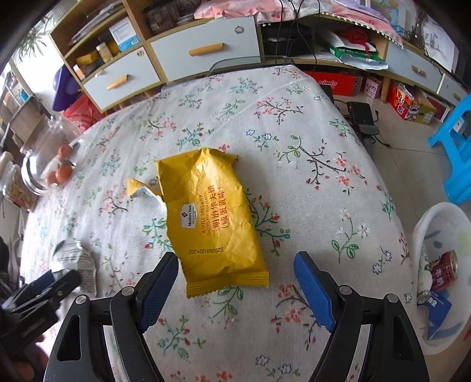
how wide is the yellow waffle-sandwich wrapper at (212, 217), more than 5 inches? Reply YES or NO.
Answer:
NO.
What's the depth of the yellow waffle-sandwich wrapper at (212, 217) in this frame? Round it.
Answer:
5 inches, roughly.
